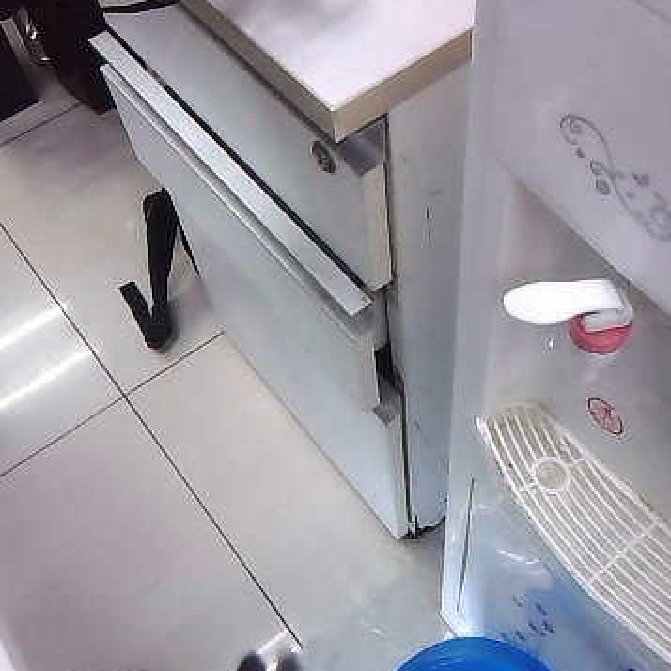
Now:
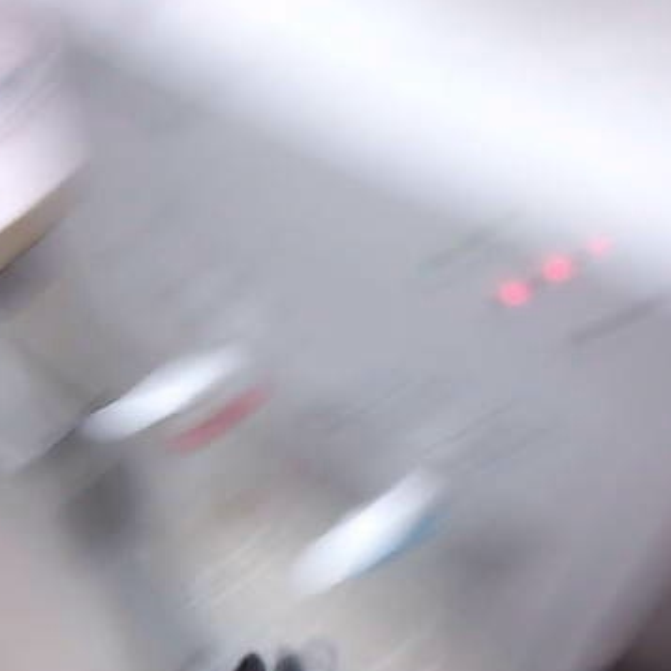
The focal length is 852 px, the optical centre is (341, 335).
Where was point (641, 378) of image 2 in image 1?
out of view
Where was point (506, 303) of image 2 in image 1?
out of view
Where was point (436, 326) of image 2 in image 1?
out of view
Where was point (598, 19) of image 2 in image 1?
out of view
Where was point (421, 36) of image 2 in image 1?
out of view
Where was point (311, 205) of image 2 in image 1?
out of view
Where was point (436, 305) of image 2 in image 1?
out of view
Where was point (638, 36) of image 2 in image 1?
out of view
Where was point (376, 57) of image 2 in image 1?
out of view
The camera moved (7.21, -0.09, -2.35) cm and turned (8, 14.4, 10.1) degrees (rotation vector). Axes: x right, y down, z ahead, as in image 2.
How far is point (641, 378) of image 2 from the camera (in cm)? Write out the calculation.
In image 1: out of view, so can't triangulate
Depth ≈ 23.1 cm
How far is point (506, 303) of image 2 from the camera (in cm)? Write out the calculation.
In image 1: out of view, so can't triangulate
Depth ≈ 24.3 cm
